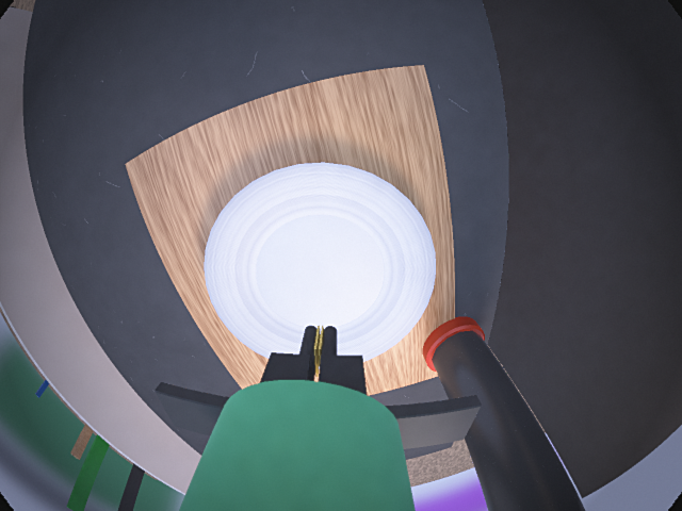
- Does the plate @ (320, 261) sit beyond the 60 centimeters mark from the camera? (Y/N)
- N
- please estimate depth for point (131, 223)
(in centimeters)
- 22.6 centimeters
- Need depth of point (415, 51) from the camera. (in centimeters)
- 18.3 centimeters
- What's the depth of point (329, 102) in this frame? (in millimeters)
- 200 millimeters
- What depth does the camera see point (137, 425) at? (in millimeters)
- 375 millimeters
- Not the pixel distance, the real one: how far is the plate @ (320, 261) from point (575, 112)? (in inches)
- 21.3 inches
